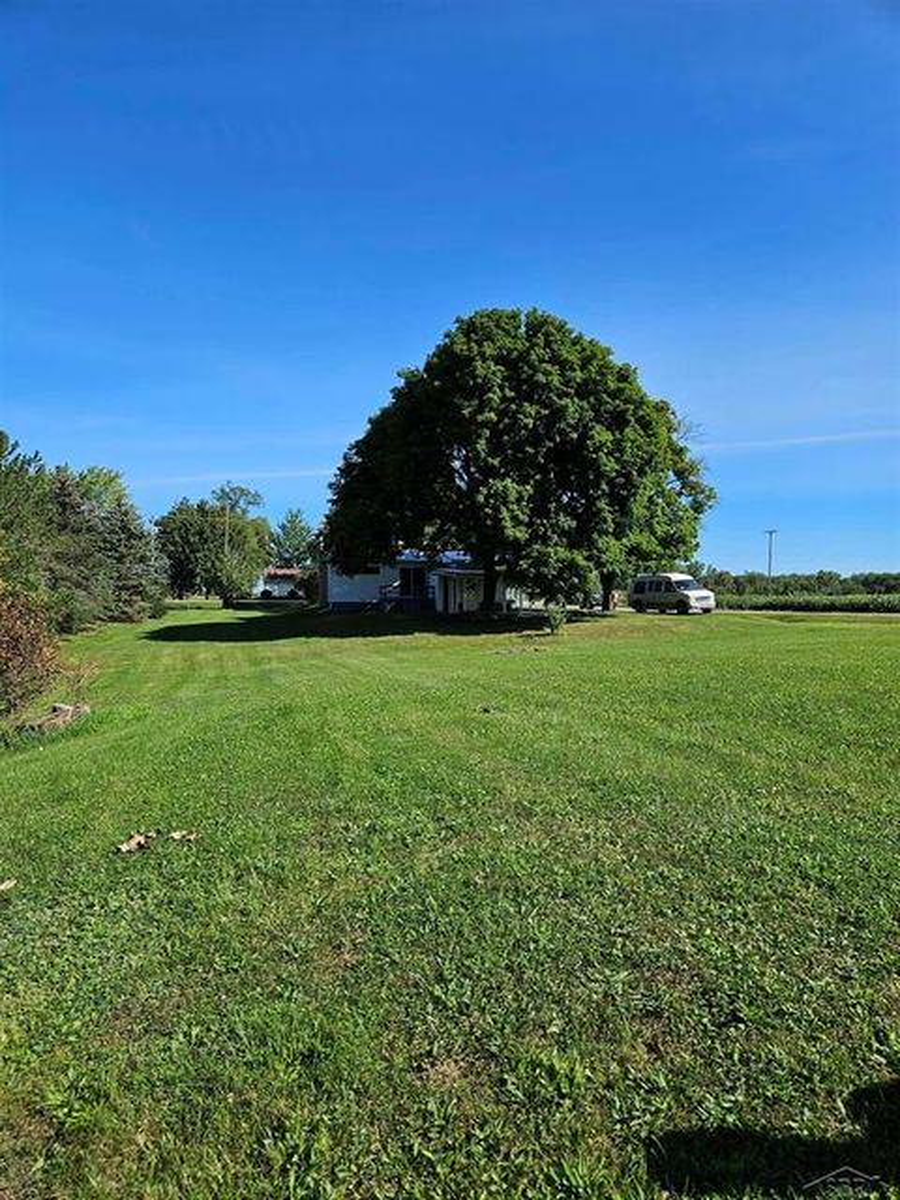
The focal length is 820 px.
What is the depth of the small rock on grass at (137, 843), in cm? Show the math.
Edges: (115, 849), (157, 835)
Real size ≈ 27.2 cm
Size in the image = √((157 - 115)² + (849 - 835)²) = 44 px
Depth = focal length · real size / size in the image = 820 · 27.2 / 44 = 506.9 cm
